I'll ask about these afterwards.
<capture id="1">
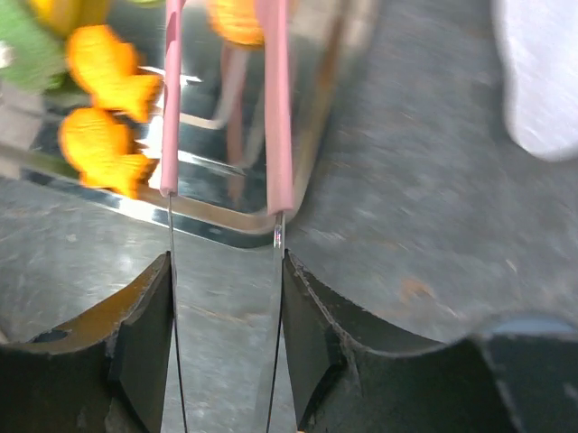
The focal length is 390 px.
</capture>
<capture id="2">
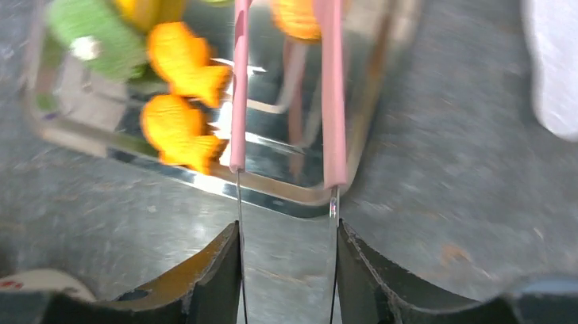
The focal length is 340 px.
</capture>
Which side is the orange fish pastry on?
left
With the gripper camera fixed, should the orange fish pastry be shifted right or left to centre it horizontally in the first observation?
right
